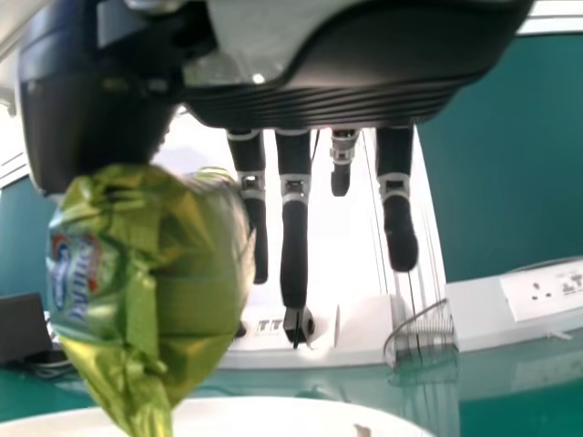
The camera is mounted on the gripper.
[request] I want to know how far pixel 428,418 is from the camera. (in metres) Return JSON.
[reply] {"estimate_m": 0.27}
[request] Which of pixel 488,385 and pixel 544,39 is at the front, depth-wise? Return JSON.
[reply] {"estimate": "pixel 488,385"}
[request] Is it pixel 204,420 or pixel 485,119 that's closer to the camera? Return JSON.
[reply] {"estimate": "pixel 204,420"}
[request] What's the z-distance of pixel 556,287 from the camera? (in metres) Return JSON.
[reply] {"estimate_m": 0.43}
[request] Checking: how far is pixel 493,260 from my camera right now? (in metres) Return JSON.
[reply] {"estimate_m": 0.53}
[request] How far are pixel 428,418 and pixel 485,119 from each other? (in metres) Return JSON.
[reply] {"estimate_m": 0.51}
